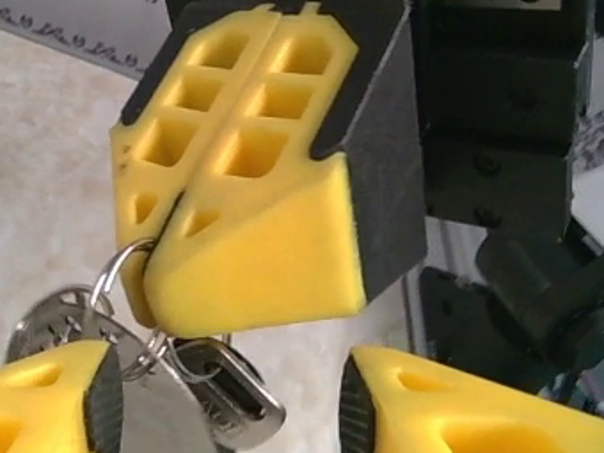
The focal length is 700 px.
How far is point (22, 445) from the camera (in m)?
0.07
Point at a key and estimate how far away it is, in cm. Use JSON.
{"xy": [244, 411], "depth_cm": 12.9}
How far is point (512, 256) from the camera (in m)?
0.42
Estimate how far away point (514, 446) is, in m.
0.07
